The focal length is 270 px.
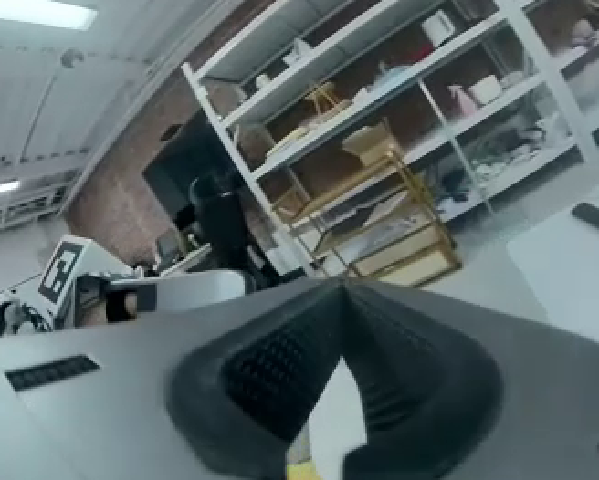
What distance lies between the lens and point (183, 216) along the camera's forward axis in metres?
2.639

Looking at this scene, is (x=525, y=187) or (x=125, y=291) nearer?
(x=125, y=291)

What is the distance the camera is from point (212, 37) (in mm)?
2156

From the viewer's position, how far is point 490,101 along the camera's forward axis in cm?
114.4

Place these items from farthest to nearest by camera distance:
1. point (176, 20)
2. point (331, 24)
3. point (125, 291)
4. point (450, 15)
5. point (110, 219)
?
point (110, 219) → point (176, 20) → point (331, 24) → point (450, 15) → point (125, 291)

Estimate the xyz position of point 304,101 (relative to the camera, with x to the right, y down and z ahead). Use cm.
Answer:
(1.2, -112.7, 207.2)

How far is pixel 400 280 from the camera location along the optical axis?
1414mm

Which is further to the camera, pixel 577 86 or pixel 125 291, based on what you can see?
pixel 577 86

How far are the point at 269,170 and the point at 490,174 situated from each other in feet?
4.629

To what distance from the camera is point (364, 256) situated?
1751 mm

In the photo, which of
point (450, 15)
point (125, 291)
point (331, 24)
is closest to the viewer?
point (125, 291)

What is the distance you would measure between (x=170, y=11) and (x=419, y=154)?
2644mm

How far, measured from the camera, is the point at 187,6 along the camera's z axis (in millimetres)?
2001

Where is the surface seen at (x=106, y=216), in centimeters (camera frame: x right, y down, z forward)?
(-285.8, -18.4, 385.1)

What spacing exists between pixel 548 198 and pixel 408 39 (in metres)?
1.496

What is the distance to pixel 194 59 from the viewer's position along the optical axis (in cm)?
232.3

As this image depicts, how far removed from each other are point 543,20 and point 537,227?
206.3 centimetres

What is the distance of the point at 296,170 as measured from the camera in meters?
2.390

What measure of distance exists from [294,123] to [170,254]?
187.1cm

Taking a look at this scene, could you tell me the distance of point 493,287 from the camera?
102.5 cm

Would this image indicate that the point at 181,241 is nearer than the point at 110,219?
Yes

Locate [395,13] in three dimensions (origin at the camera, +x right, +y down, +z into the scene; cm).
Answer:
(57.4, -138.2, 124.4)

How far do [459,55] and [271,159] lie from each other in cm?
160.9
